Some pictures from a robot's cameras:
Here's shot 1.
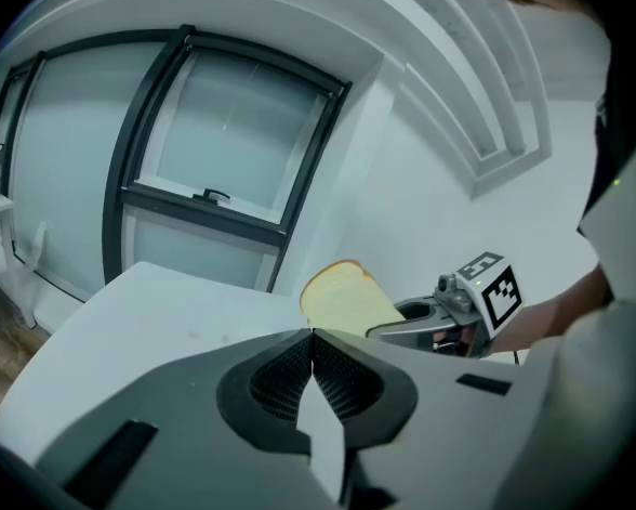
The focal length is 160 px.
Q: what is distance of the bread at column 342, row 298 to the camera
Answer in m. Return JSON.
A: {"result_m": 0.194}
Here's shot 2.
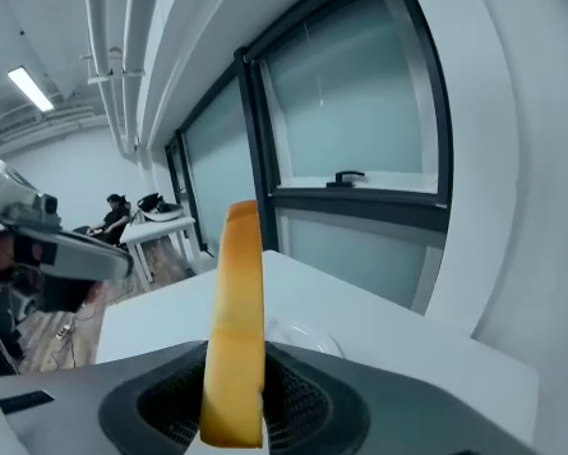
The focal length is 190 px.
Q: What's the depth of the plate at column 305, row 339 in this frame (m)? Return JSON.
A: {"result_m": 0.300}
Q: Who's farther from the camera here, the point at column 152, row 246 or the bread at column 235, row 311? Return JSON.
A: {"result": "point at column 152, row 246"}
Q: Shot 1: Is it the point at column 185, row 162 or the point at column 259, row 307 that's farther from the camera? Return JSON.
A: {"result": "point at column 185, row 162"}
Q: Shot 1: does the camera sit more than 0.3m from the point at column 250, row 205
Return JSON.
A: {"result": true}
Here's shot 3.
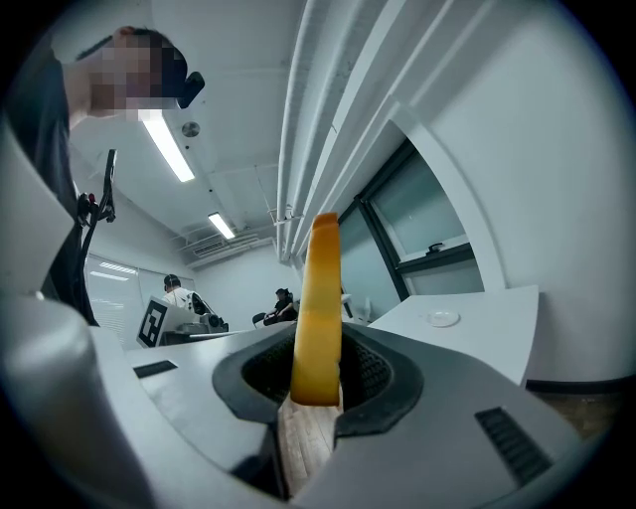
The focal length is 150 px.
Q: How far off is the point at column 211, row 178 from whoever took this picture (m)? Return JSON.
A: {"result_m": 2.054}
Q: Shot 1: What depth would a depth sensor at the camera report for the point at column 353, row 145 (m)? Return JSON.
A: {"result_m": 0.463}
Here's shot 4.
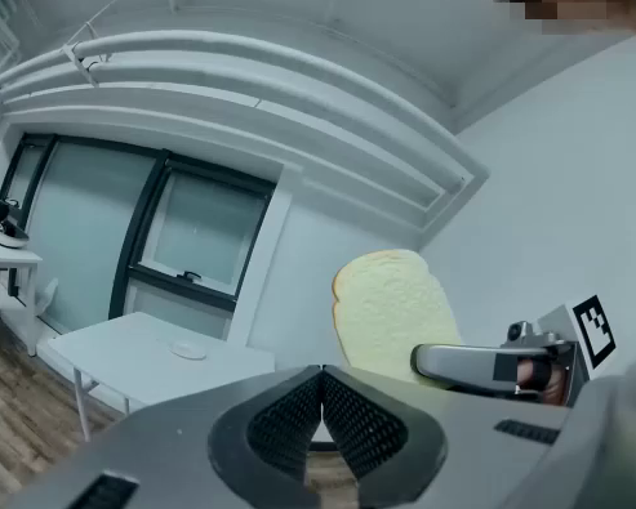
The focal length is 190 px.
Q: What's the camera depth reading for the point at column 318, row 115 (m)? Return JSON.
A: {"result_m": 0.873}
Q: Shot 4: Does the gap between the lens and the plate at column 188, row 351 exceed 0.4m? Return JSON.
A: {"result": true}
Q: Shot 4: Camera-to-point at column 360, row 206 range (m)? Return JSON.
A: {"result_m": 1.180}
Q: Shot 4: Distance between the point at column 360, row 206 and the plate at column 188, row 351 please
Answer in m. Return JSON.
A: {"result_m": 1.176}
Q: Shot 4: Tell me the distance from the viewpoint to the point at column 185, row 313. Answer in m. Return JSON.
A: {"result_m": 1.168}
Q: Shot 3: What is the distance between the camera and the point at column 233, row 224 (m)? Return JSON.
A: {"result_m": 3.647}
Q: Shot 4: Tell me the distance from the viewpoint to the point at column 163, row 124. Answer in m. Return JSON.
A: {"result_m": 0.898}
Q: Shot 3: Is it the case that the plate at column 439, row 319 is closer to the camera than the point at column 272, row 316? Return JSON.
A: {"result": true}
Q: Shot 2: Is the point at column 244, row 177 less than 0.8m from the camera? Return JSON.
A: {"result": false}
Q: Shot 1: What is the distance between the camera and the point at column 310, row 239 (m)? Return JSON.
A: {"result_m": 0.548}
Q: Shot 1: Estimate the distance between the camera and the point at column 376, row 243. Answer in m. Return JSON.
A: {"result_m": 0.662}
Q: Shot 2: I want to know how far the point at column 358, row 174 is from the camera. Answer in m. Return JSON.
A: {"result_m": 0.742}
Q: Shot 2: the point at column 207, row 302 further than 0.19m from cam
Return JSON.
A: {"result": true}
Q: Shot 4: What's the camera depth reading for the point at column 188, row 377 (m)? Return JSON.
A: {"result_m": 0.507}
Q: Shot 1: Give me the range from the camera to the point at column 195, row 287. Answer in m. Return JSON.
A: {"result_m": 0.393}
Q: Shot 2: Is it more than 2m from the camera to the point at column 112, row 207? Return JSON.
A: {"result": true}
